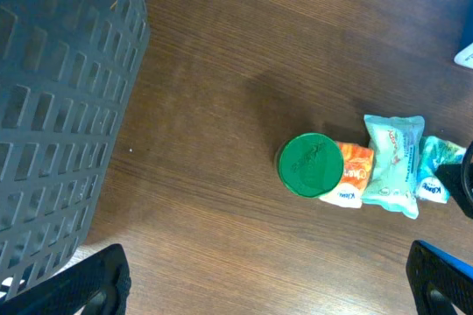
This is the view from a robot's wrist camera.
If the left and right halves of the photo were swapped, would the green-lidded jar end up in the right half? no
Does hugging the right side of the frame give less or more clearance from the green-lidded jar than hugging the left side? less
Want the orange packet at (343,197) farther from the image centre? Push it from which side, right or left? left
